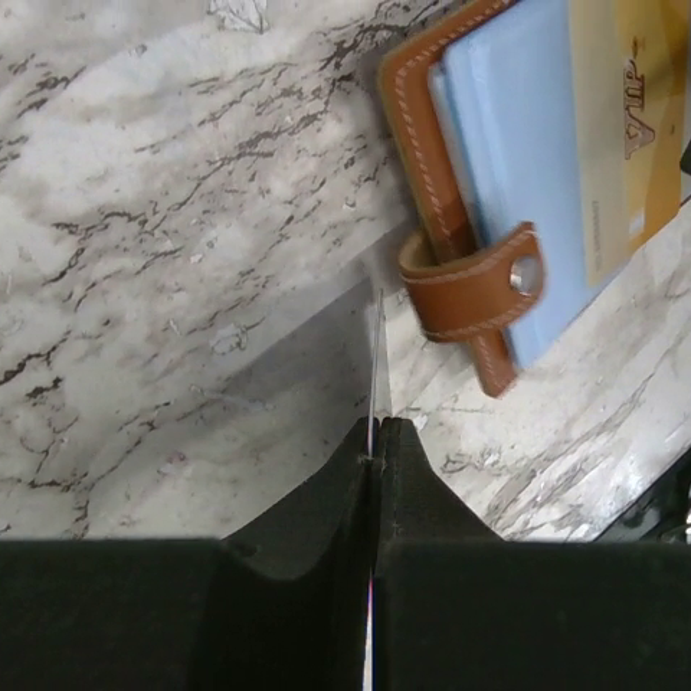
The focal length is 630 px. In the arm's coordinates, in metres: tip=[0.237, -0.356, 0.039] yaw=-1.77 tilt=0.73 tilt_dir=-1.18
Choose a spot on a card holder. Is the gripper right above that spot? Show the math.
Card holder: at (474, 288)
Where the gripper would land: (324, 385)
Offset right in the picture ≈ 0.024 m
Offset up in the picture ≈ 0.031 m
Picture right, in the arm's axes = (cos(yaw), sin(yaw)) = (cos(-1.77), sin(-1.77)) = (-0.198, -0.980)
Picture up, in the arm's axes = (-sin(yaw), cos(yaw)) = (0.980, -0.198)
Move = offset right × picture right + offset up × picture up = 0.024 × (-0.198, -0.980) + 0.031 × (0.980, -0.198) = (0.026, -0.030) m
Goal = tip + move = (0.237, -0.356) + (0.026, -0.030) = (0.263, -0.386) m
Length of the move = √(0.026² + (-0.030)²) = 0.040 m
Lined up (within 0.02 m)? 0.040 ≥ 0.02, so no
